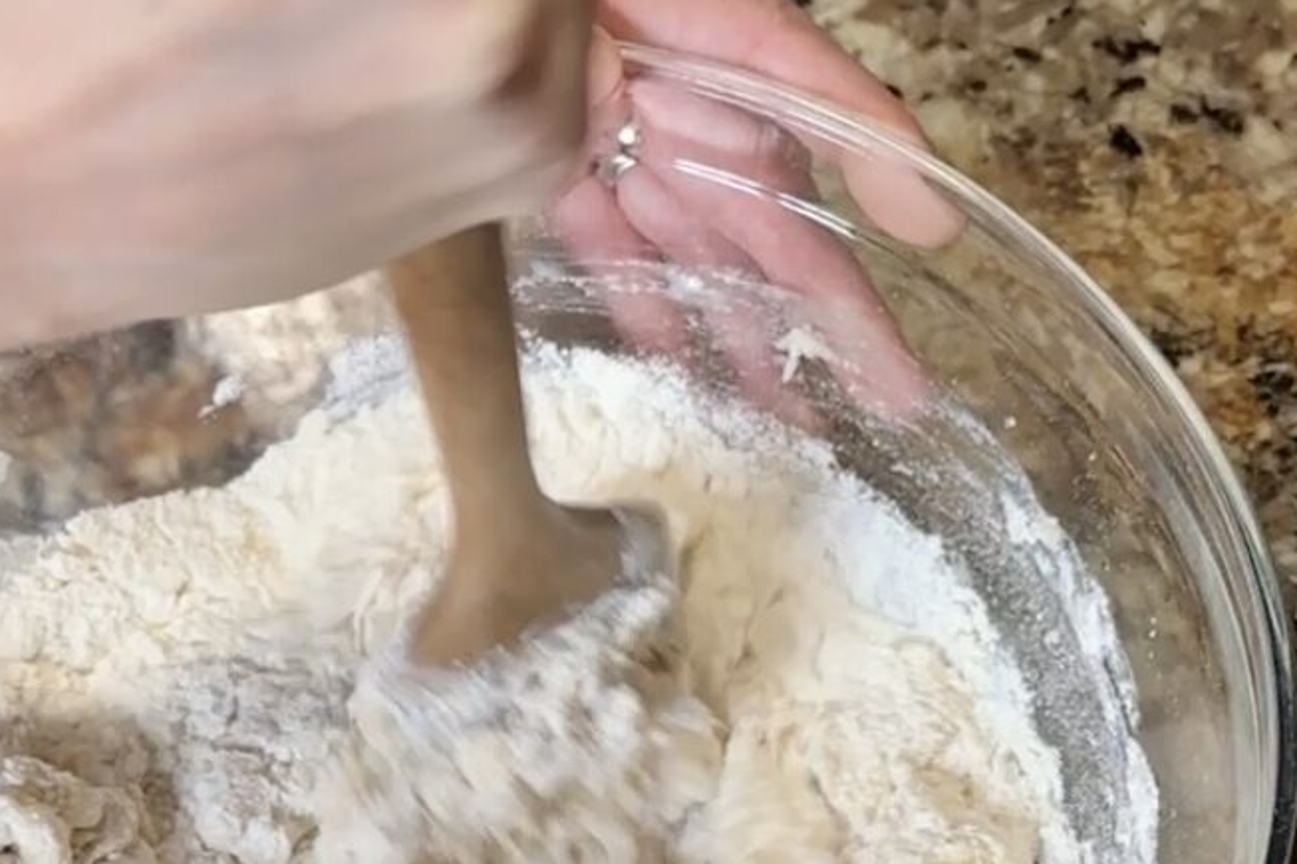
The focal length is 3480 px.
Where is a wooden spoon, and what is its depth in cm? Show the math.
Location: (491, 463)
Edge pixels: (447, 241), (523, 634)
Apparent size = sqrt((523 - 447)^2 + (634 - 241)^2) = 400 px
Actual size ≈ 6.9 cm
Depth = focal length * actual size / apparent size = 3480 * 6.9 / 400 = 60.0 cm
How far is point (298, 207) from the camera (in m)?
0.455
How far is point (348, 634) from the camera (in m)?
0.645
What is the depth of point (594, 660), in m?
0.619
